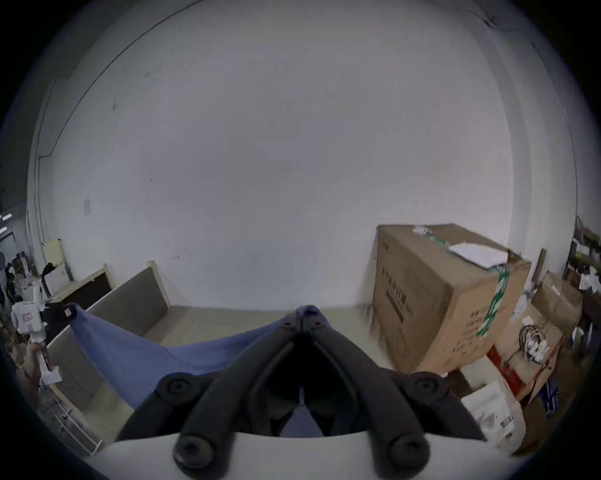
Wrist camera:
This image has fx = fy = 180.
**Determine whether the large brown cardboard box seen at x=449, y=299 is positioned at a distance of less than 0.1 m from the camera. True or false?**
False

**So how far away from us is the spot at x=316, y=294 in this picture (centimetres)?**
105.2 cm

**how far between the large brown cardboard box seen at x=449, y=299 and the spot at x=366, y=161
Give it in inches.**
28.5 in

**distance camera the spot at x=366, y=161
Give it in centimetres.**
80.9 cm

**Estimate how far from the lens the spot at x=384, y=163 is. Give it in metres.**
0.802 m

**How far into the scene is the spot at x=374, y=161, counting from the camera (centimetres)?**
80.6 cm

